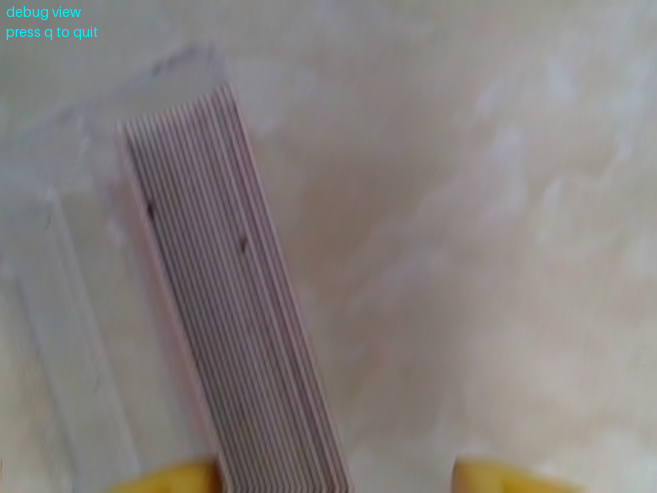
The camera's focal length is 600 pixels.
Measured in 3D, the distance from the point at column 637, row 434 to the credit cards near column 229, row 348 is 117 millimeters.
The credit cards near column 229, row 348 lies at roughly 91 millimeters from the camera.
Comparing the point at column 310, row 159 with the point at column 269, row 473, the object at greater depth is the point at column 310, row 159.
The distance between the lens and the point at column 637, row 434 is 152 millimeters.
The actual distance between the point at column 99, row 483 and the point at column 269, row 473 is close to 125 millimeters.
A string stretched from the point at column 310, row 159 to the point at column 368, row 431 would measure 78 millimeters.
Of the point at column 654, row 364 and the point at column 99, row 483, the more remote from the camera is the point at column 99, row 483.
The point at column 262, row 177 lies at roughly 170 millimeters from the camera.
